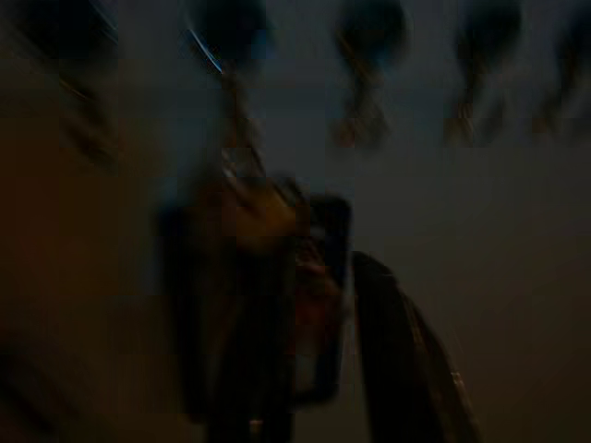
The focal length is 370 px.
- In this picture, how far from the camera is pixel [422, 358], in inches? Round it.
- ~3 inches
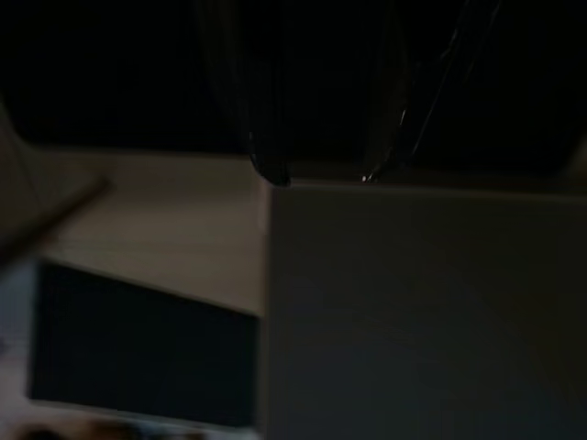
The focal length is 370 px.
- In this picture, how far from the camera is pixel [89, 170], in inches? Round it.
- ~34 inches
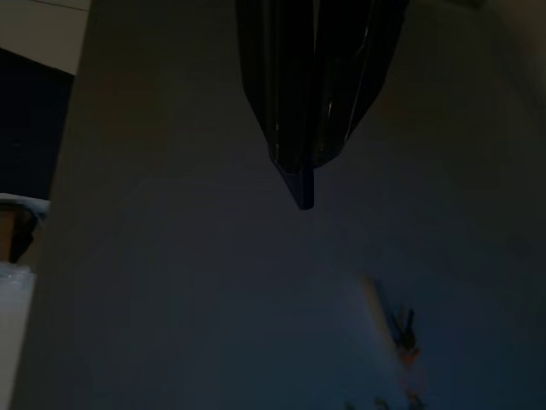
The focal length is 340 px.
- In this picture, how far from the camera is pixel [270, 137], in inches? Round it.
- ~3 inches
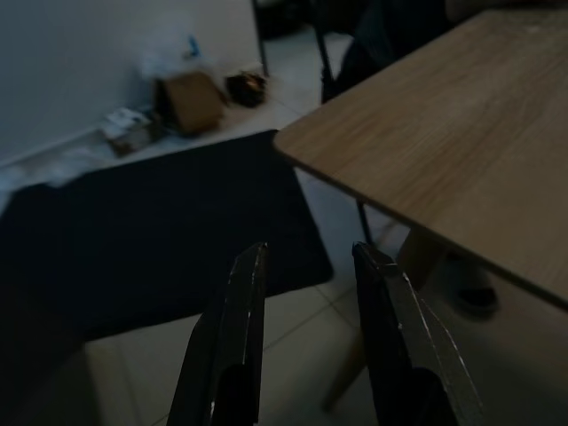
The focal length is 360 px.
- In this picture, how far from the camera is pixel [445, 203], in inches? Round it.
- ~10 inches
